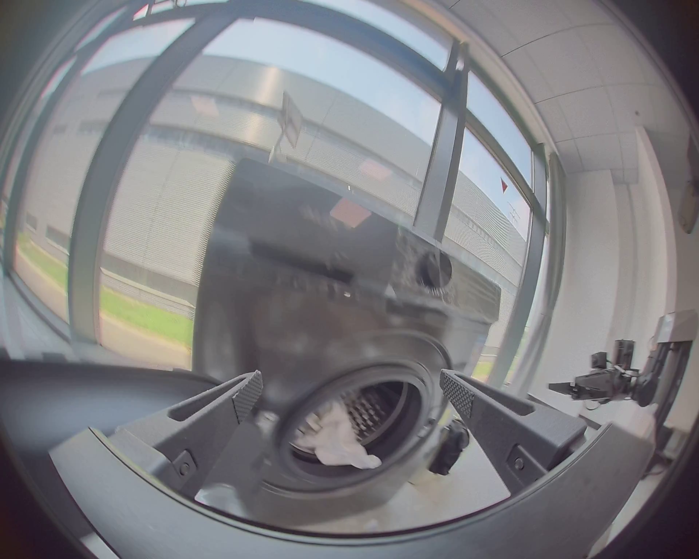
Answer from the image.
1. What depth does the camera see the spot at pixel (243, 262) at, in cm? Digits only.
17.2
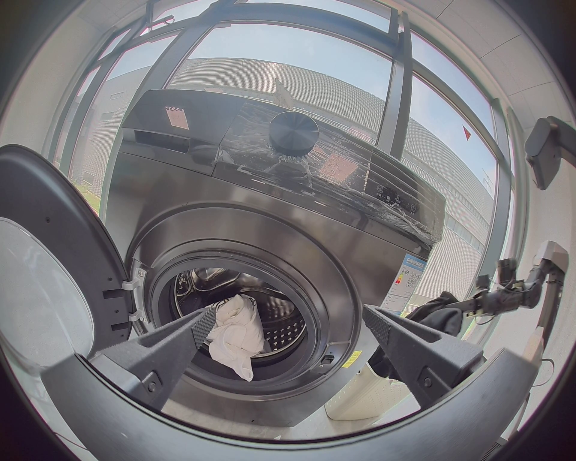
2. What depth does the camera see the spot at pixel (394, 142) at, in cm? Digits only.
56.9
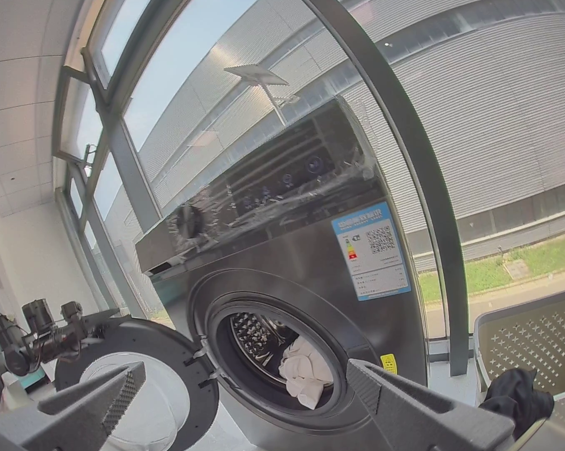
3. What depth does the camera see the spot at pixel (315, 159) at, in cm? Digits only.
24.2
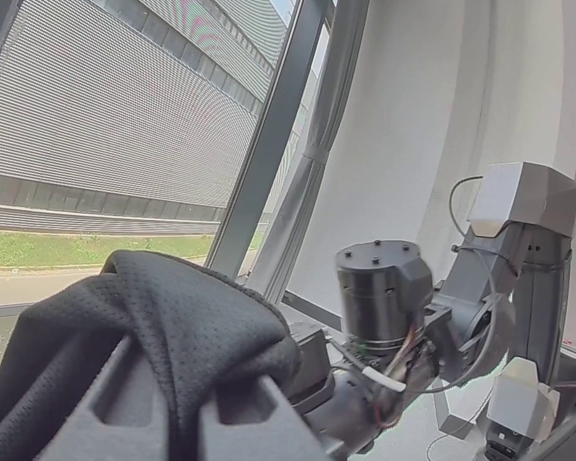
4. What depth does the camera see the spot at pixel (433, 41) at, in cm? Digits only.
179.7
